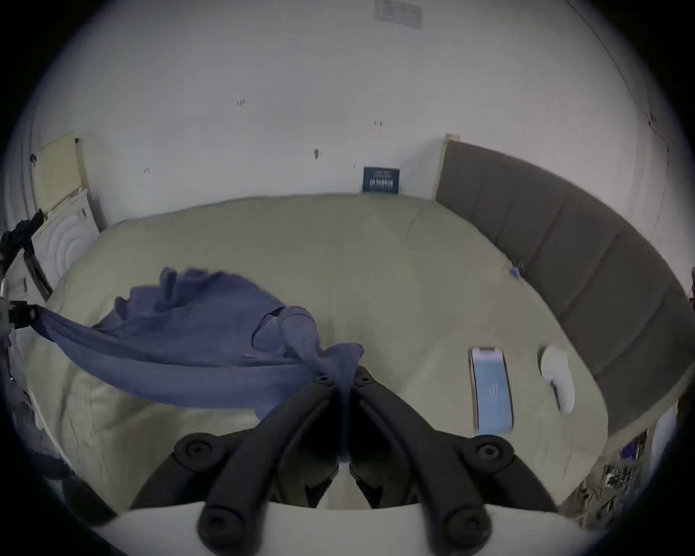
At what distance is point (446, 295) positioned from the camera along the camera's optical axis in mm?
373

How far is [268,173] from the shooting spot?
833 millimetres

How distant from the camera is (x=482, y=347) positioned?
0.286m

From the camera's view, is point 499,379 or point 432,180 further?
point 432,180

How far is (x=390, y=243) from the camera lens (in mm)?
515

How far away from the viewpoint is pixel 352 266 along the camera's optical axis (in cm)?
43.7

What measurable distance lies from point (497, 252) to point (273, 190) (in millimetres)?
946

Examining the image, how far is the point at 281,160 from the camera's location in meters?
0.804

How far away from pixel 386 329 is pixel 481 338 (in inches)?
6.79

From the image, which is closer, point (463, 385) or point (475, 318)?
point (463, 385)

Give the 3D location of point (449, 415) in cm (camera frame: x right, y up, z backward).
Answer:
(13.7, -18.3, -21.4)

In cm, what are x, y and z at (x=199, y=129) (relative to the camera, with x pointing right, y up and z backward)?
(-68.6, 69.3, -62.1)

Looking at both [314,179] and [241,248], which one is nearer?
[241,248]

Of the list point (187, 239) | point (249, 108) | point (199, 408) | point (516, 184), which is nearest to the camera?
point (199, 408)

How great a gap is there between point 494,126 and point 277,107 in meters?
1.087

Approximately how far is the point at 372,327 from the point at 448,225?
0.484 meters

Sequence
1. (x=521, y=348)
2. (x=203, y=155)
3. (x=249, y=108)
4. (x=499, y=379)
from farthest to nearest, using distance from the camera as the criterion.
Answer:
(x=203, y=155)
(x=249, y=108)
(x=521, y=348)
(x=499, y=379)

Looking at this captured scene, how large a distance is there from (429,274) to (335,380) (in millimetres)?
379

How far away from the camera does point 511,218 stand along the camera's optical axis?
0.438 meters

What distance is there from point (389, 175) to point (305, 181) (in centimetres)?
40.2

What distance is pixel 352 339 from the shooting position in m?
0.303

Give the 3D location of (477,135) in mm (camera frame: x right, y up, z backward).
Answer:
(668, 737, -749)

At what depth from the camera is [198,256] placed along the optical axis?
0.447 m
